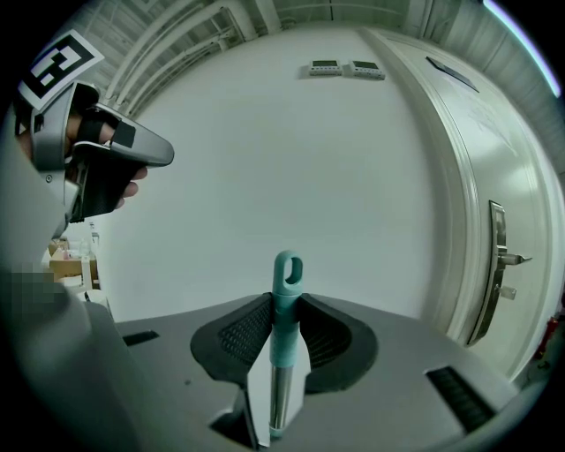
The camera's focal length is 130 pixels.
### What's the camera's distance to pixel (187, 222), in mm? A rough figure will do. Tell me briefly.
Estimated at 265 mm.

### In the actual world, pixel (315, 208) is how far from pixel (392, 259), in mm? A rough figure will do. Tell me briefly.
approx 141 mm

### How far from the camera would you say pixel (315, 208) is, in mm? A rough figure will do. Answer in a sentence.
It's roughly 199 mm from the lens.

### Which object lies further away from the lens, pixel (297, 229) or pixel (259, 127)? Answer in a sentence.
Pixel (259, 127) sits farther back.

